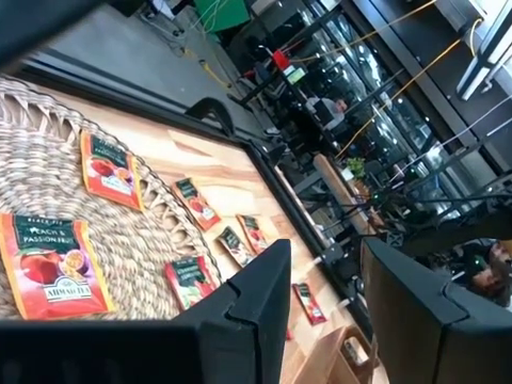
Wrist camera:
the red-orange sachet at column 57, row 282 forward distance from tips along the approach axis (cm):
9.3
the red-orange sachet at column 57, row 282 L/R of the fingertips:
left
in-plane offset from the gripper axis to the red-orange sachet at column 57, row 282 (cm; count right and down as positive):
-16.7, 7.3
